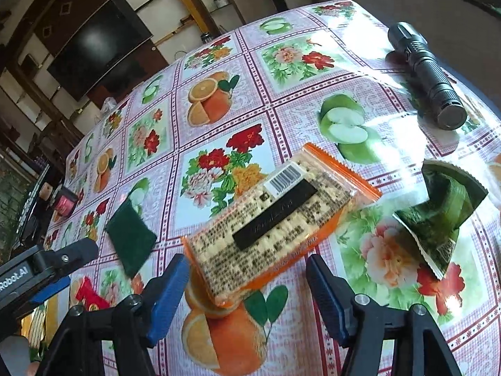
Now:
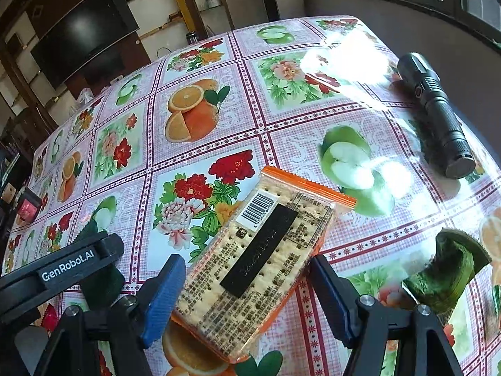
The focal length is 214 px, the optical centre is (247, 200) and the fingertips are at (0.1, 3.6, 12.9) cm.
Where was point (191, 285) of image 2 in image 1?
[210, 231]
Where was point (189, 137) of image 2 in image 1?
[208, 120]
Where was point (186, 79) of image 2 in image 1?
[202, 74]
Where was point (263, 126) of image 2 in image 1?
[269, 103]
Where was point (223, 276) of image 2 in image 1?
[237, 229]
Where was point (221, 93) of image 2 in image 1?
[232, 81]
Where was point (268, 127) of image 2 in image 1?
[273, 103]
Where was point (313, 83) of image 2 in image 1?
[310, 62]
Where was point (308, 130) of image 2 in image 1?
[307, 102]
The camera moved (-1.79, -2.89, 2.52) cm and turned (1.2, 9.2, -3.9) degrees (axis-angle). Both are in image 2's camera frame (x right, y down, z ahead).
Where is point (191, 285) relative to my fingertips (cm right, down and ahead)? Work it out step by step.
Match in image 1: (210, 231)
Lens distortion: too large to triangulate
Depth by eye ≈ 11.0 cm
Right of the camera ≈ -3.2 cm
Down from the camera ≈ 4.7 cm
From the fingertips = (right, down, depth) - fingertips = (-3.2, 4.7, 11.0) - (0.1, 3.6, 12.9) = (-3.3, 1.1, -1.9) cm
Would closing now pinch that exact spot? maybe
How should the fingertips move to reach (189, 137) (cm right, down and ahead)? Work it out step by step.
Match in image 1: (208, 120)
Lens distortion: too large to triangulate
Depth by eye ≈ 19.8 cm
Right of the camera ≈ -5.7 cm
Down from the camera ≈ -6.2 cm
From the fingertips = (right, down, depth) - fingertips = (-5.7, -6.2, 19.8) - (0.1, 3.6, 12.9) = (-5.8, -9.8, 6.9) cm
Would closing now pinch that exact spot? no
